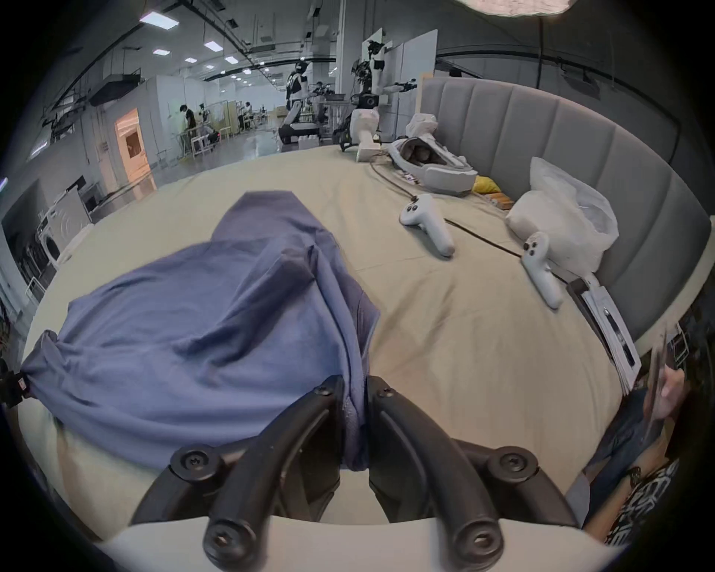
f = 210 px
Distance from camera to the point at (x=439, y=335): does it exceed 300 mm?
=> No
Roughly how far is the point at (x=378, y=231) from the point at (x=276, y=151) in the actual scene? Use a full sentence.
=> The distance from the point at (x=378, y=231) to the point at (x=276, y=151) is 3536 mm.
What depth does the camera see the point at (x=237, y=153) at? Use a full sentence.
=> Seen from the camera, the point at (x=237, y=153) lies at a depth of 3062 mm.
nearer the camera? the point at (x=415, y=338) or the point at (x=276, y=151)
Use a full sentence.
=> Between the point at (x=415, y=338) and the point at (x=276, y=151), the lens is nearest to the point at (x=415, y=338).
